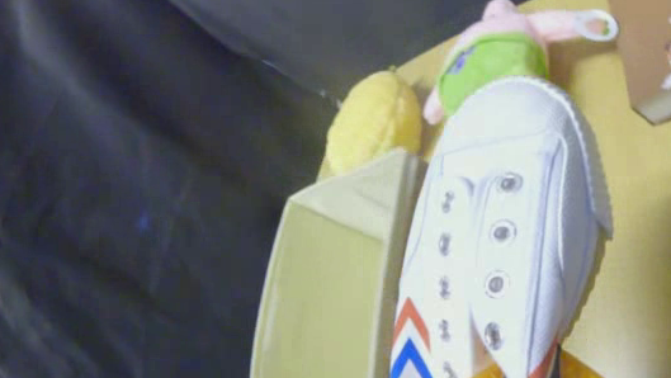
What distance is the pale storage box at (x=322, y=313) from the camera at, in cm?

42.5

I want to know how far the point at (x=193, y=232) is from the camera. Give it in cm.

86.5

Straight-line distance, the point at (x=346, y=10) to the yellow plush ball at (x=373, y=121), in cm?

42.1

